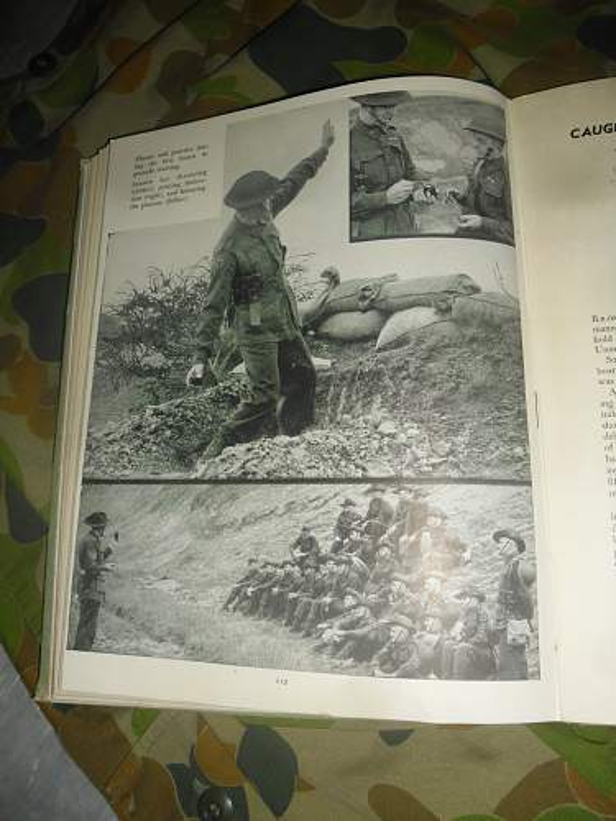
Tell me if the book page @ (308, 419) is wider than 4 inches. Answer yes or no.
Yes.
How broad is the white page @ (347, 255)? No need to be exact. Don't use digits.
Seven inches.
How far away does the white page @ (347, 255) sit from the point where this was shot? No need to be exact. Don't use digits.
Fourteen inches.
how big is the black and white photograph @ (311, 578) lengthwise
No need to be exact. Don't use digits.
Seven inches.
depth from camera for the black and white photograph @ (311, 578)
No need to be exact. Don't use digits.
Thirteen inches.
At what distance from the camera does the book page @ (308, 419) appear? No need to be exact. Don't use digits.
Fourteen inches.
